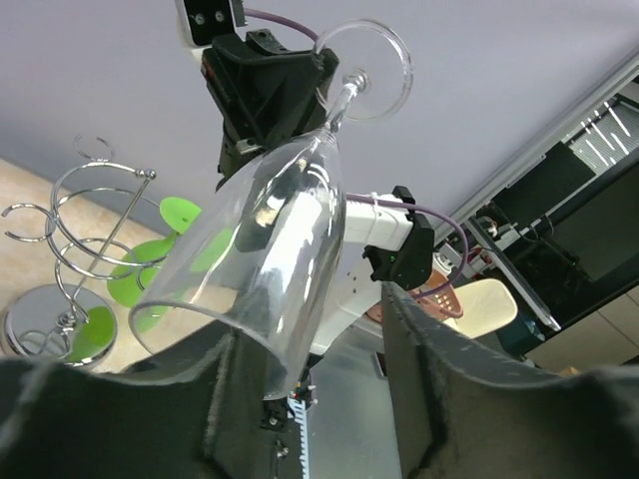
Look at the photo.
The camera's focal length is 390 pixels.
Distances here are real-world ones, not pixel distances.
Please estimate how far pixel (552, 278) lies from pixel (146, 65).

Approximately 467.7 centimetres.

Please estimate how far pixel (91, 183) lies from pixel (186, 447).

Approximately 88.9 centimetres.

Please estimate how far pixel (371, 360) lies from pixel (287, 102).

Approximately 85.9 centimetres.

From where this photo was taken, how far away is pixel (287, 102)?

Approximately 28.1 centimetres.

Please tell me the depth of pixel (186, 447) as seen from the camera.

Approximately 6.3 centimetres.

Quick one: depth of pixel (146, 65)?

Approximately 67.9 centimetres.

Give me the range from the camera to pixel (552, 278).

Approximately 431.1 centimetres.

